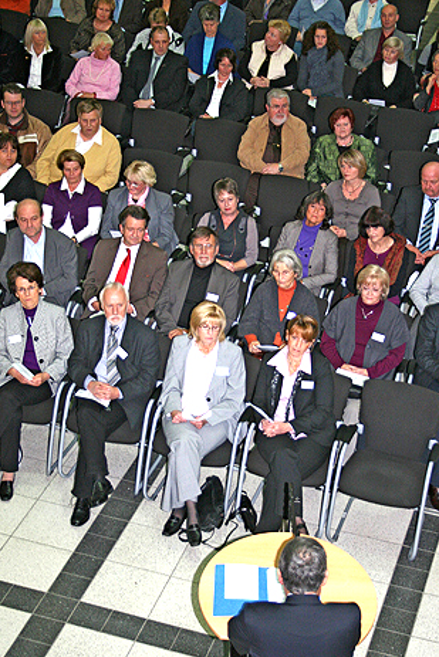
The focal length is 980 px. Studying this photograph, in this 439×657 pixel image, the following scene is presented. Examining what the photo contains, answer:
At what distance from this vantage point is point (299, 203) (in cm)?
720

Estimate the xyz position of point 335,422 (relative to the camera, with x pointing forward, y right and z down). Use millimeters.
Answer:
(5503, 654, 527)

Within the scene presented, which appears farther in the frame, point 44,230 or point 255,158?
point 255,158

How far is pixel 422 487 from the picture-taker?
5184 millimetres

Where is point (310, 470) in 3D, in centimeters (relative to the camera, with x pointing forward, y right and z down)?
(531, 49, 77)

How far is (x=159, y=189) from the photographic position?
7466 millimetres

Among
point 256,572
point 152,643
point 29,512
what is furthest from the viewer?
point 29,512

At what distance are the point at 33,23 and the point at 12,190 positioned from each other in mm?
2438

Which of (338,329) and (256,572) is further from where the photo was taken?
(338,329)

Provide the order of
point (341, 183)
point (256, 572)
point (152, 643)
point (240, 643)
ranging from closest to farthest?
point (240, 643) < point (256, 572) < point (152, 643) < point (341, 183)

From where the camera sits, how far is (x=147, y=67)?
345 inches

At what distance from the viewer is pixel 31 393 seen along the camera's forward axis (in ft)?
18.7

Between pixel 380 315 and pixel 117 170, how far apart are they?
2.69m

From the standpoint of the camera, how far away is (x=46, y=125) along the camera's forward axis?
804cm

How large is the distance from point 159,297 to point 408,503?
216 cm

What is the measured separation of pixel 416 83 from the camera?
9449mm

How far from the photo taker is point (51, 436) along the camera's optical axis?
5.58m

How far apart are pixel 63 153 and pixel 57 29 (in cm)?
327

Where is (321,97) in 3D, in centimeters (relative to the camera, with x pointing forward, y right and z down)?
(835, 87, -198)

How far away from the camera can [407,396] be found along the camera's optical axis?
5.35 meters

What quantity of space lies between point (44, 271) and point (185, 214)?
1198 millimetres

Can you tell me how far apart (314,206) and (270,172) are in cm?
121

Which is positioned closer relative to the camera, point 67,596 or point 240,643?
point 240,643
